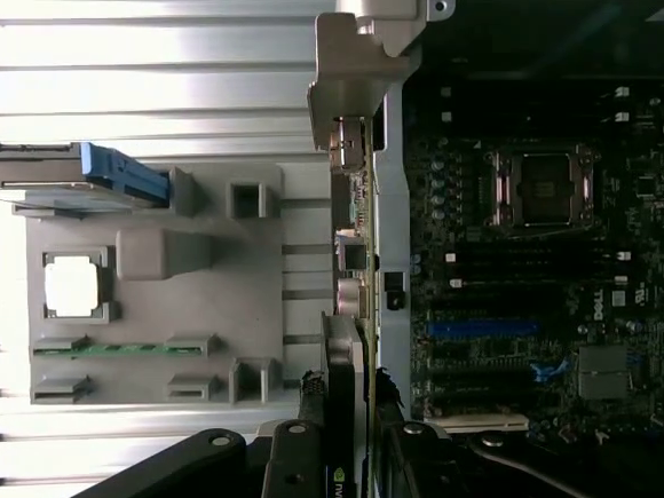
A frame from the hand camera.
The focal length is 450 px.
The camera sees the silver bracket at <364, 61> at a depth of twelve centimetres.
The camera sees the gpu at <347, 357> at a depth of fourteen centimetres.
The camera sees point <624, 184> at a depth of thirty-nine centimetres.
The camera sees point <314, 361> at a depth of forty centimetres.
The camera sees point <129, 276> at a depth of twenty-five centimetres.
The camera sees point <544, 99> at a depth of thirty-eight centimetres.
